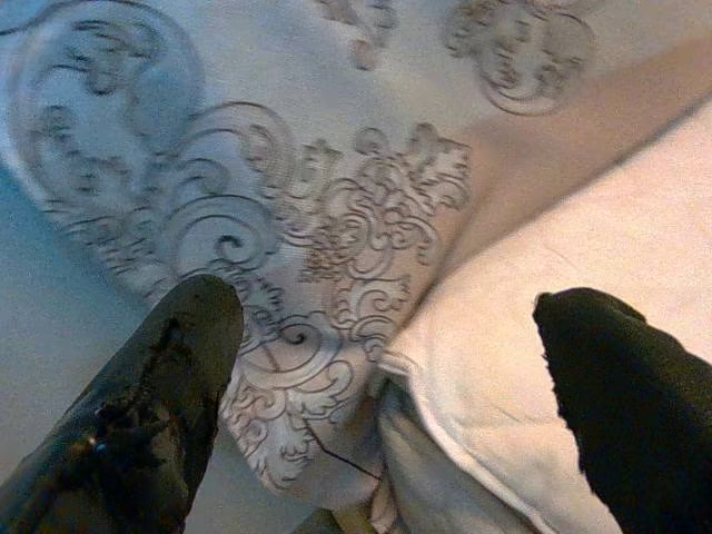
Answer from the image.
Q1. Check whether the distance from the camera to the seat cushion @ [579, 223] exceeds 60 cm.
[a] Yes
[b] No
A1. b

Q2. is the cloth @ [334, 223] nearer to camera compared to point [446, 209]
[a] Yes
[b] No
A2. a

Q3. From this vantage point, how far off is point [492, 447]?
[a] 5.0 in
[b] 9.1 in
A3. b

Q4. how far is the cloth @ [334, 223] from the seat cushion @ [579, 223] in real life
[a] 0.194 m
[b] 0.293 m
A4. a

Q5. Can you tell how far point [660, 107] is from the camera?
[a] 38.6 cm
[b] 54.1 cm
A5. a

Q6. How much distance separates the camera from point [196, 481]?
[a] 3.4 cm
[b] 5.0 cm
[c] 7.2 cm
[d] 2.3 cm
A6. c

